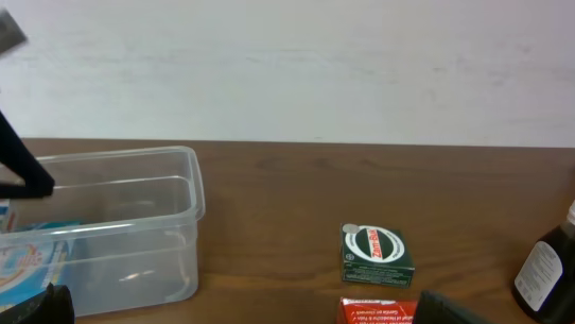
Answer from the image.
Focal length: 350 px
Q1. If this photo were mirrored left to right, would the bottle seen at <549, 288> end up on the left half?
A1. yes

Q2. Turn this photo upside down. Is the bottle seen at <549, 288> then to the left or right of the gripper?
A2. left

